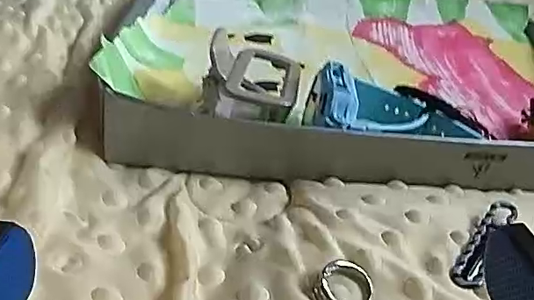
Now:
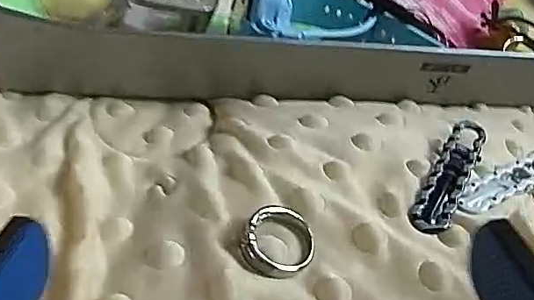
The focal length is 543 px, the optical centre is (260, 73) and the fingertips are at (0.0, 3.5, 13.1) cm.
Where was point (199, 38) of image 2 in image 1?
[280, 127]
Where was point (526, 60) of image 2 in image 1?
out of view
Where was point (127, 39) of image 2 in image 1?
[220, 125]
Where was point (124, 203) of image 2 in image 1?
[217, 257]
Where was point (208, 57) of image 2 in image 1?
[287, 143]
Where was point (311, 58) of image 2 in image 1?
[373, 147]
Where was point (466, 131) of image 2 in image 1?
[501, 209]
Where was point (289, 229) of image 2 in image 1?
[353, 280]
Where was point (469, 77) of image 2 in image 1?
[506, 165]
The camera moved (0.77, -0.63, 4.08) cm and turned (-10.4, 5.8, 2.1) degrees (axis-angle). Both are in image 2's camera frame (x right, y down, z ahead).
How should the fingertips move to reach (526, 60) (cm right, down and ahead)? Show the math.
In image 1: out of view, so can't triangulate
Estimated depth: about 21.9 cm
Right of the camera: about 11.8 cm
Down from the camera: about -0.6 cm
Offset = (right, down, depth) - fingertips = (11.8, -0.6, 21.9) - (0.0, 3.5, 13.1) = (11.8, -4.1, 8.8) cm
Is that point where the fingertips would close? no
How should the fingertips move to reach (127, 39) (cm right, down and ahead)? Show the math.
In image 1: (220, 125)
Lens distortion: too large to triangulate
Estimated depth: about 18.7 cm
Right of the camera = (x - centre x) * depth / focal length = (127 - 260) * 18.7 / 543 = -4.6 cm
Down from the camera = (y - centre y) * depth / focal length = (39 - 73) * 18.7 / 543 = -1.2 cm
Offset = (right, down, depth) - fingertips = (-4.6, -1.2, 18.7) - (0.0, 3.5, 13.1) = (-4.6, -4.7, 5.6) cm
Is that point where the fingertips would close? no
